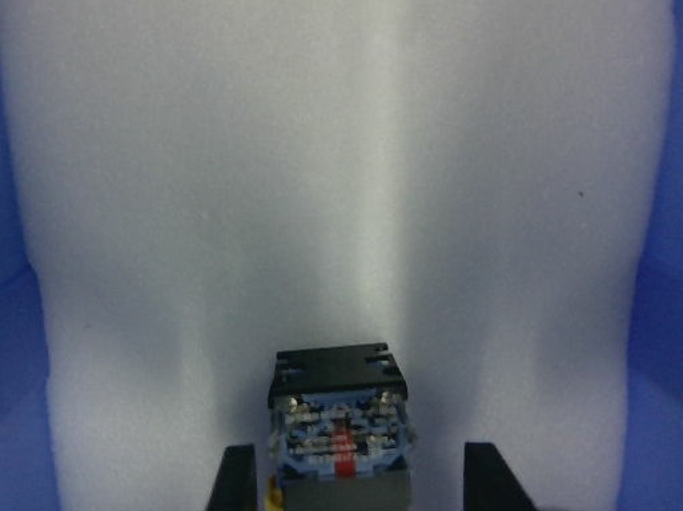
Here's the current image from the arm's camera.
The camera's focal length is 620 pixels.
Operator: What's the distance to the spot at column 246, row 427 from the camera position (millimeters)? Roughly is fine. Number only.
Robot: 195
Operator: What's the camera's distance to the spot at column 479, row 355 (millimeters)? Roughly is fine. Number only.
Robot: 193
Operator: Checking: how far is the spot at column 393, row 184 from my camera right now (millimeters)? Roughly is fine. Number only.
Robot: 178
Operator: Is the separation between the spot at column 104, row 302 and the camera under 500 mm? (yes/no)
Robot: Yes.
